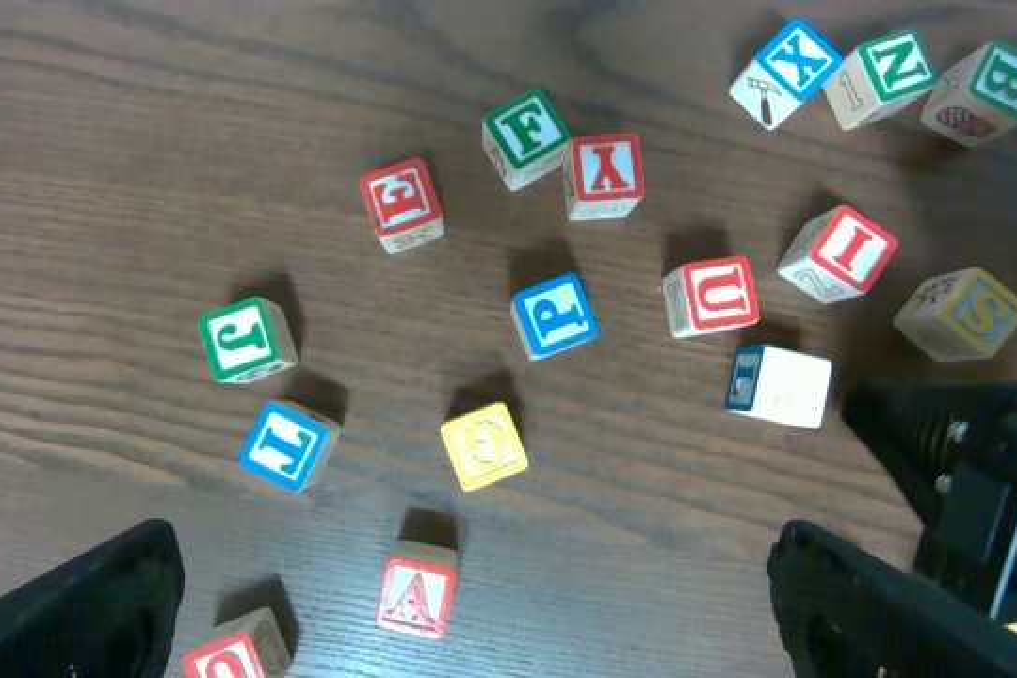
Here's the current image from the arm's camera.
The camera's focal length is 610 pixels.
Turning the picture a quarter turn clockwise, is the yellow cube at <479, 434> then above or below the green-lettered cube at <245, 328>?
Answer:
below
Is it wrong to say the green-lettered cube at <245, 328> isn't to the left of the yellow cube at <479, 434>?
Answer:
yes
If your eyes travel down the frame, which of the green-lettered cube at <245, 328> or the yellow cube at <479, 434> is the final one they meet?
Answer:
the yellow cube
